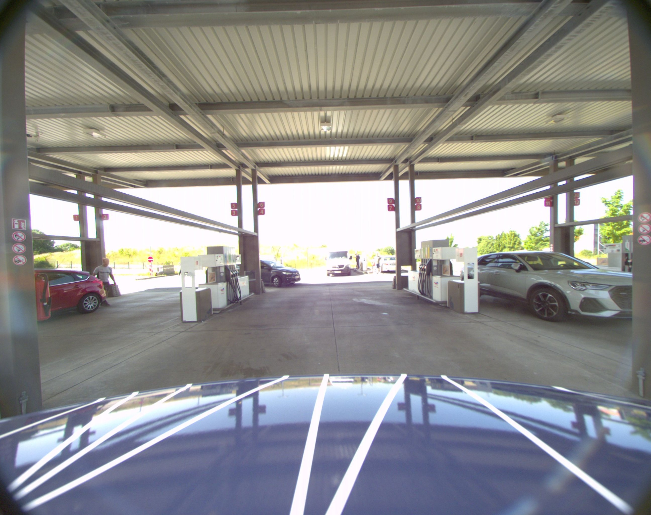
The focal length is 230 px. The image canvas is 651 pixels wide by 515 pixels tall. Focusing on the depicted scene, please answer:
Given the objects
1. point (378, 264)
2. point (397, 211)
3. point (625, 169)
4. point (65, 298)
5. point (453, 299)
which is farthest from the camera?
point (378, 264)

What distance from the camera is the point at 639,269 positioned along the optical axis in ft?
7.14

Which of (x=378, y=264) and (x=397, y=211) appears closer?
(x=397, y=211)

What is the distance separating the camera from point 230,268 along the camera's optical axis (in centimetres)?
768

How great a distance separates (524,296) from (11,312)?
8384 mm

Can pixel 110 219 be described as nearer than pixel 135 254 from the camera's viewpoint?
Yes

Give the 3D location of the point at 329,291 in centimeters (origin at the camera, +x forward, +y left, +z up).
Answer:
(1133, -11, -156)

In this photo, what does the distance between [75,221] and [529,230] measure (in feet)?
149

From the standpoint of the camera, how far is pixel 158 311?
7.94 m

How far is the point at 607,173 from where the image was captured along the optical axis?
2471 millimetres

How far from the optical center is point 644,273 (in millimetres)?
2205

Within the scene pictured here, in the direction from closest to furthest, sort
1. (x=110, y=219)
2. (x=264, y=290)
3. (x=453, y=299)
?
(x=110, y=219), (x=453, y=299), (x=264, y=290)

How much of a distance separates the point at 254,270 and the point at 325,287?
14.3 feet

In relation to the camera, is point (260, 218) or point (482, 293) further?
point (260, 218)

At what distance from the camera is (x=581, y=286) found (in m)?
4.43

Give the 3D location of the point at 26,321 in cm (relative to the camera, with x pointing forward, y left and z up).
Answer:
(230, 302, -62)

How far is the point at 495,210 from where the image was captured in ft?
16.4

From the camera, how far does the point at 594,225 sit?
8.59 m

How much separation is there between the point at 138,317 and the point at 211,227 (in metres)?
4.13

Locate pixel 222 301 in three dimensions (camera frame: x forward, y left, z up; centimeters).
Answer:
(688, 314, -123)

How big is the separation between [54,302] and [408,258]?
39.2 feet

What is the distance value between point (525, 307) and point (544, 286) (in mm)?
646

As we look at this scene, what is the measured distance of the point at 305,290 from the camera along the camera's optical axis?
12.0m
